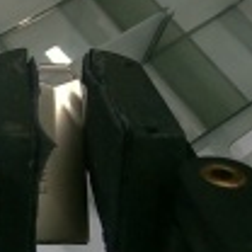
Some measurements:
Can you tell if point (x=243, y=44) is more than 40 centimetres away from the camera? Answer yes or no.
No.
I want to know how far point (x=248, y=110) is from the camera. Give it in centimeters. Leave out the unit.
21.5
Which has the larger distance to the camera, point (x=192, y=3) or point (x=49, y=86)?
point (x=192, y=3)
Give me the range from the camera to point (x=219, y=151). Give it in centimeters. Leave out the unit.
20.5
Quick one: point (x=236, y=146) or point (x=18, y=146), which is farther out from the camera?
point (x=236, y=146)
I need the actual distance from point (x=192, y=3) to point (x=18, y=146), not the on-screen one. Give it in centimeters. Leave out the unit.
17.7
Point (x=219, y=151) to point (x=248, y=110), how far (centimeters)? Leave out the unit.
2.2
